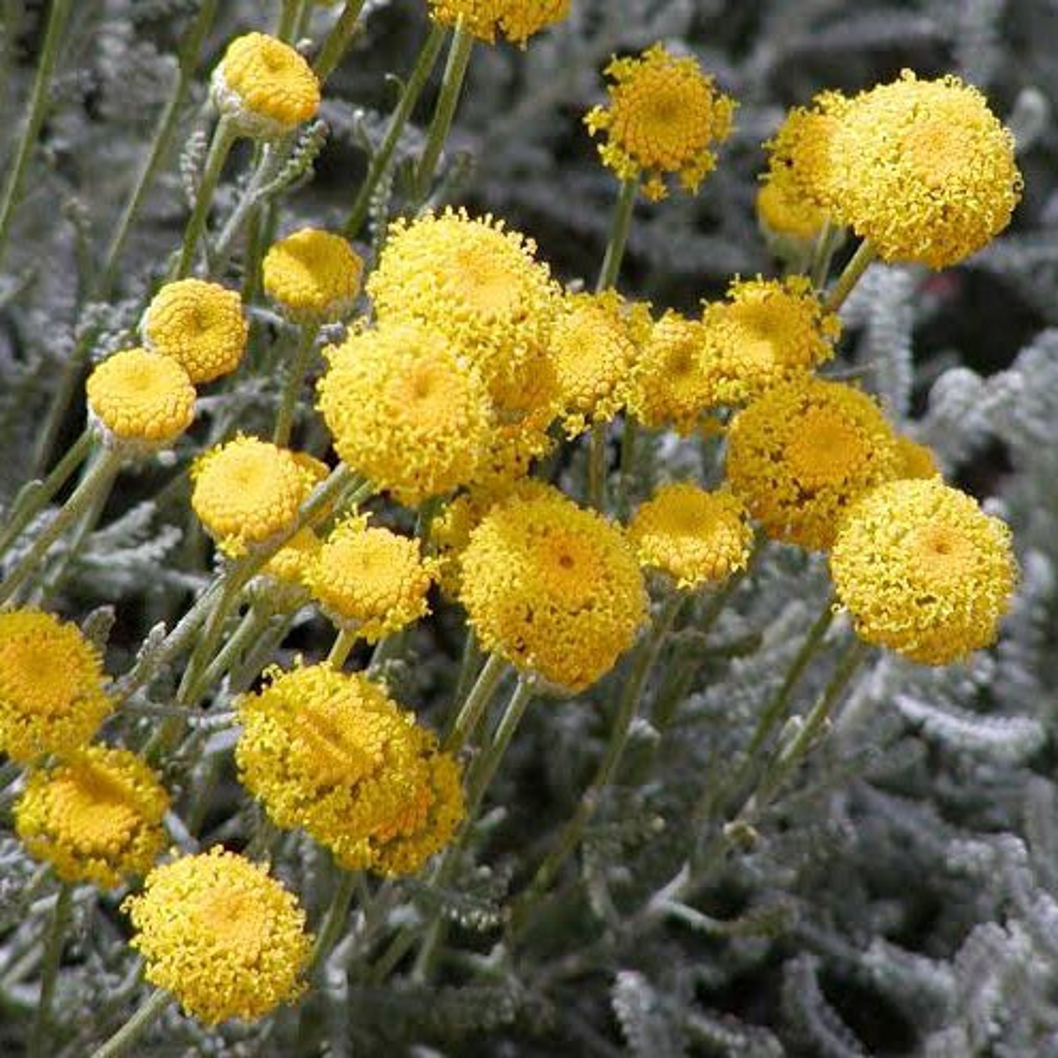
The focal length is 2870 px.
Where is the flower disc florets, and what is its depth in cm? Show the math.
Location: (553, 589)
Edges: (493, 508), (611, 666)
Span in pixels = sqrt((611 - 493)^2 + (666 - 508)^2) = 197 px
Physical span: about 1.6 cm
Distance = focal length * physical span / span in pixels = 2870 * 1.6 / 197 = 23.3 cm
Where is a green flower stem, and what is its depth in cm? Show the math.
Location: (611, 754)
Edges: (517, 928), (679, 591)
Span in pixels = sqrt((679 - 517)^2 + (928 - 591)^2) = 374 px
Physical span: about 3.5 cm
Distance = focal length * physical span / span in pixels = 2870 * 3.5 / 374 = 26.9 cm
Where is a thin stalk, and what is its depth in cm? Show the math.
Location: (395, 129)
Edges: (348, 237), (442, 26)
Span in pixels = sqrt((442 - 348)^2 + (237 - 26)^2) = 231 px
Physical span: about 2.1 cm
Distance = focal length * physical span / span in pixels = 2870 * 2.1 / 231 = 26.1 cm
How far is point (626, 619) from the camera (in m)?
0.23
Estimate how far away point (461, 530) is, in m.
0.25
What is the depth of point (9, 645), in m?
0.23
